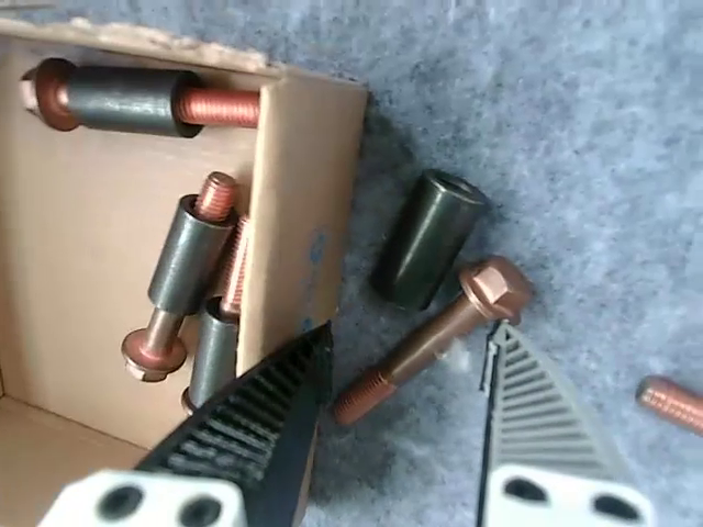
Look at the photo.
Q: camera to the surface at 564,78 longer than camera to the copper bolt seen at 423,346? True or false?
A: false
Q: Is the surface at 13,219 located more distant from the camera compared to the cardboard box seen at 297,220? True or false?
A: true
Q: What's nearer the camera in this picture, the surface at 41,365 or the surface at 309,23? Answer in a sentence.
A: The surface at 309,23 is the nearer one.
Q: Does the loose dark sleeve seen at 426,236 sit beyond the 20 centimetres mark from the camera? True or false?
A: false
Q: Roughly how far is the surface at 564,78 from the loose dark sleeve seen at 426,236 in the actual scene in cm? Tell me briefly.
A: Best guess: 4.8 centimetres.
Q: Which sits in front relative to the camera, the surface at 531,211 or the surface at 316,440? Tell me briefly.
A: Looks like the surface at 531,211.
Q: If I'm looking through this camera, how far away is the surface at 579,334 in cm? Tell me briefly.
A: 13.4 centimetres.
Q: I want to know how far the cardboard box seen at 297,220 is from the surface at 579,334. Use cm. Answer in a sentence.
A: My estimate is 8.4 centimetres.
